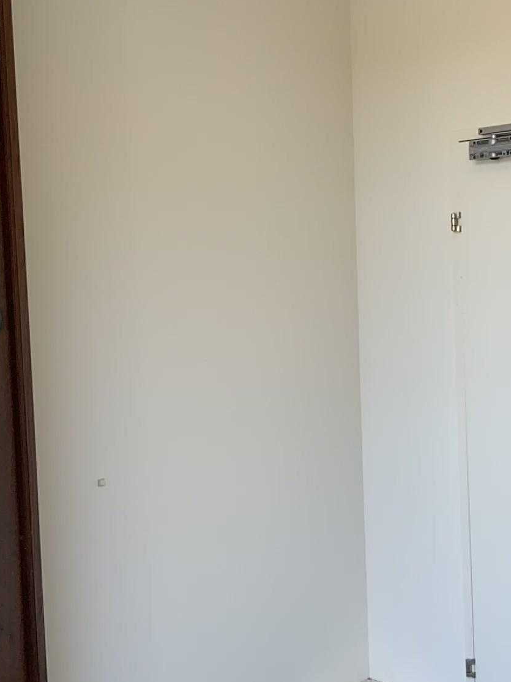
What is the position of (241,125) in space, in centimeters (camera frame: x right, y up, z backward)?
(-5, 71, -321)

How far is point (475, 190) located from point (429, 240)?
247mm

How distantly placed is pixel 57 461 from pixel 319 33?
1.76 meters

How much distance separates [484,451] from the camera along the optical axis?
318cm

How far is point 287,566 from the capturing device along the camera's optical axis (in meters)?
3.46

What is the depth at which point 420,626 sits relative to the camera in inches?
137

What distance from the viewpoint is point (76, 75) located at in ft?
9.10

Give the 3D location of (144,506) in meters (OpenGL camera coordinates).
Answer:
(-0.33, -0.50, -3.01)

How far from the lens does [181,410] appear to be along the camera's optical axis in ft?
10.1

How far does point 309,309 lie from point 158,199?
2.50ft

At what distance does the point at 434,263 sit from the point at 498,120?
52 cm

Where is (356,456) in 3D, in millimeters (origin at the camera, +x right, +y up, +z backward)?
(368, -420, -3587)

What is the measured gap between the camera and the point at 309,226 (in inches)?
136

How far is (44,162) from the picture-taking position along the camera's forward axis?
2.72 metres

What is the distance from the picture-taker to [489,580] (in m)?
3.22

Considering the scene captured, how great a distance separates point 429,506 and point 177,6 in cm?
185

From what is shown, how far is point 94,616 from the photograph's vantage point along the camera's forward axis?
9.57 feet
